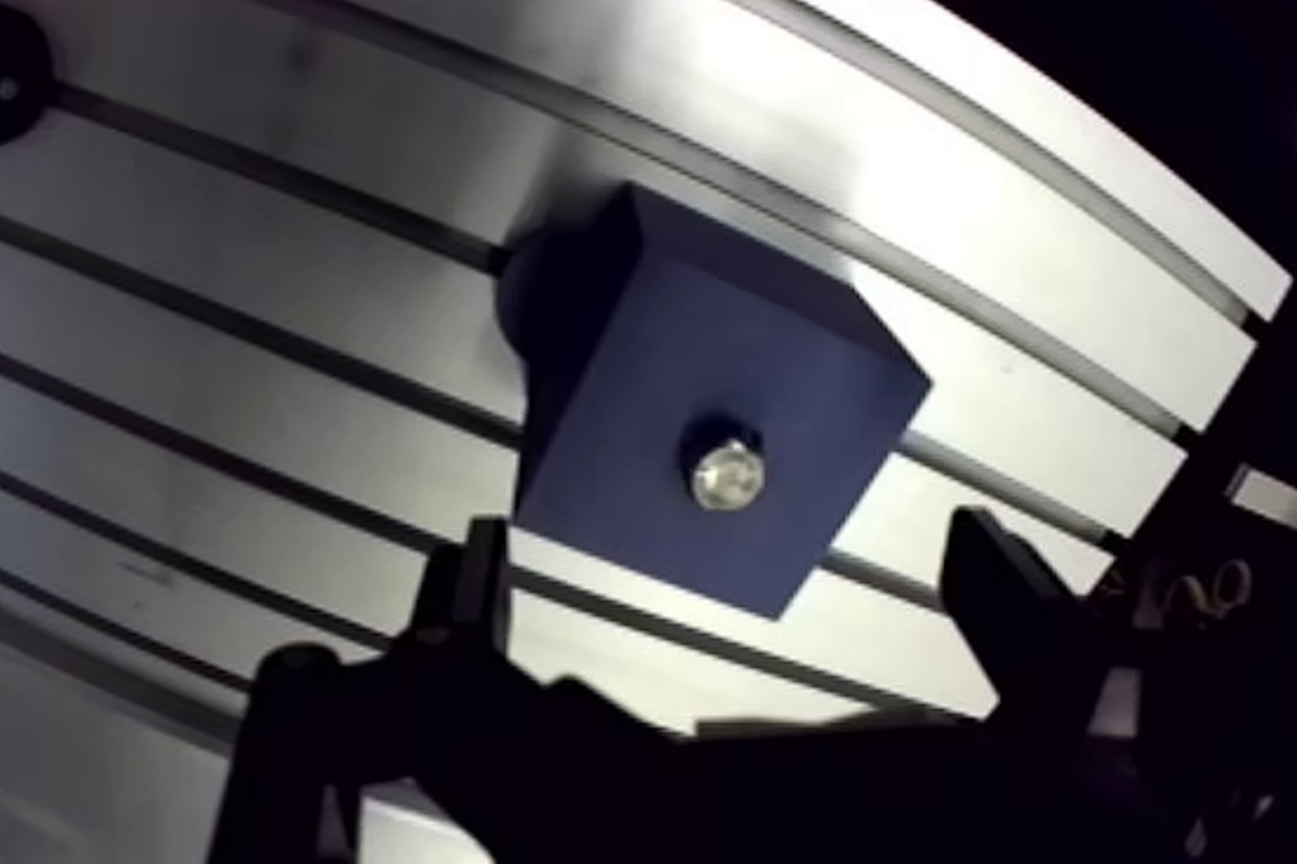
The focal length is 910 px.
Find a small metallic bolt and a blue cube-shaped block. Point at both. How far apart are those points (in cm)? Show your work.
Small metallic bolt: pixel (728, 472), depth ≈ 19.9 cm
Blue cube-shaped block: pixel (683, 333), depth ≈ 19.0 cm
Difference in the image plane ≈ 3.2 cm
Depth difference = 19.9 - 19.0 = 0.9 cm
Distance = √(difference in the image plane² + depth difference²) = √(3.2² + 0.9²) = 3.3 cm
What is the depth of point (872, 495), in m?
0.290
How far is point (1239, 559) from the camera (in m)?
1.366
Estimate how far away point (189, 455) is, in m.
0.289
